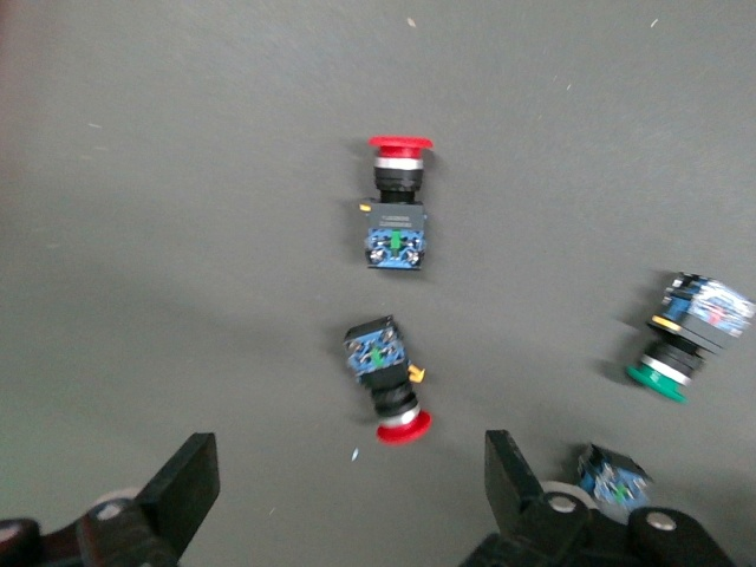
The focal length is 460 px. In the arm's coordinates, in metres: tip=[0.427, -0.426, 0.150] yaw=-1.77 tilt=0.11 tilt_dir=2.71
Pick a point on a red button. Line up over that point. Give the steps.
Red button: at (389, 382)
Spot straight below the gripper: (370, 347)
Offset right in the picture ≈ 0.011 m
Offset up in the picture ≈ -0.024 m
Picture right, in the arm's axes = (cos(yaw), sin(yaw)) = (cos(-1.77), sin(-1.77)) = (-0.198, -0.980)
Picture up, in the arm's axes = (-sin(yaw), cos(yaw)) = (0.980, -0.198)
Move = offset right × picture right + offset up × picture up = 0.011 × (-0.198, -0.980) + (-0.024) × (0.980, -0.198) = (-0.026, -0.006) m
New position = tip + move = (0.427, -0.426) + (-0.026, -0.006) = (0.401, -0.432) m
Length of the move = √((-0.026)² + (-0.006)²) = 0.027 m
Already lined up (within 0.02 m)? 0.027 ≥ 0.02, so no
